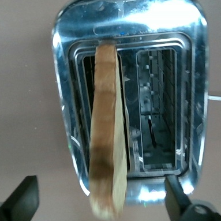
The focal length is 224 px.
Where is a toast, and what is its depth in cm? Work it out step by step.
Location: (105, 126)
Edges: (107, 43), (107, 218)
Apparent span = 218 - 43 = 175 px
Physical span ≈ 14.7 cm
Depth = focal length · physical span / apparent span = 224 · 14.7 / 175 = 18.8 cm
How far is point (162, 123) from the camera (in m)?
0.328
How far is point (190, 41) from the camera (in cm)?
20.3
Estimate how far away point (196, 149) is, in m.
0.247
